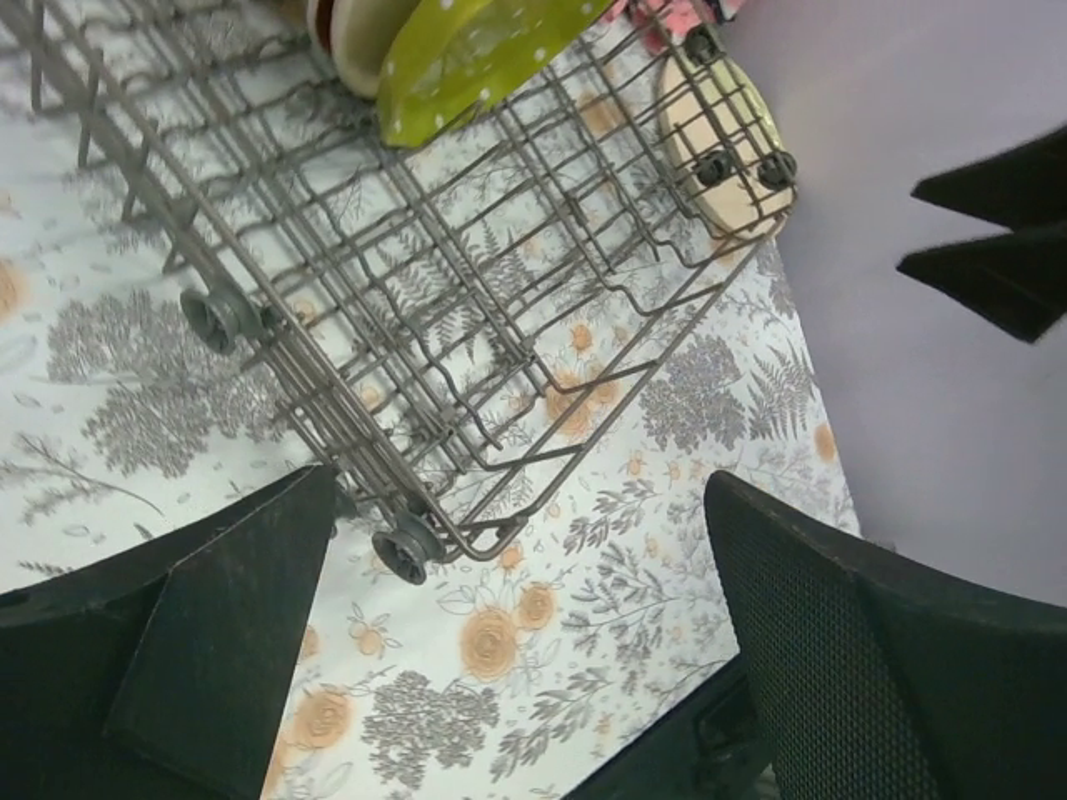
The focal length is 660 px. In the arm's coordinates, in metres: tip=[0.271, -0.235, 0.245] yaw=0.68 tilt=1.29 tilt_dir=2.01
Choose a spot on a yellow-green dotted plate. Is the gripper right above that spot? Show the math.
Yellow-green dotted plate: pixel (457, 62)
Going straight down, the gripper lands at: (227, 557)
Error right in the picture ~ 0.066 m
Error up in the picture ~ 0.286 m
Picture right, in the arm's axes = (cos(yaw), sin(yaw)) = (cos(0.68), sin(0.68)) = (0.778, 0.629)
Picture up, in the arm's axes = (-sin(yaw), cos(yaw)) = (-0.629, 0.778)
Move = error right * picture right + error up * picture up = 0.066 * (0.778, 0.629) + 0.286 * (-0.629, 0.778) = (-0.129, 0.264) m
New position = tip + move = (0.271, -0.235) + (-0.129, 0.264) = (0.142, 0.029) m
Length of the move = sqrt((-0.129)**2 + 0.264**2) = 0.294 m
Lined up (within 0.02 m)? 0.294 >= 0.02, so no
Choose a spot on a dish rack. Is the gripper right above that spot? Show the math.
Dish rack: pixel (457, 304)
Going straight down, the gripper lands at: (227, 557)
Error right in the picture ~ 0.112 m
Error up in the picture ~ 0.165 m
Picture right, in the arm's axes = (cos(yaw), sin(yaw)) = (cos(0.68), sin(0.68)) = (0.778, 0.629)
Picture up, in the arm's axes = (-sin(yaw), cos(yaw)) = (-0.629, 0.778)
Move = error right * picture right + error up * picture up = 0.112 * (0.778, 0.629) + 0.165 * (-0.629, 0.778) = (-0.017, 0.199) m
New position = tip + move = (0.271, -0.235) + (-0.017, 0.199) = (0.254, -0.036) m
Length of the move = sqrt((-0.017)**2 + 0.199**2) = 0.200 m
Lined up (within 0.02 m)? 0.200 >= 0.02, so no
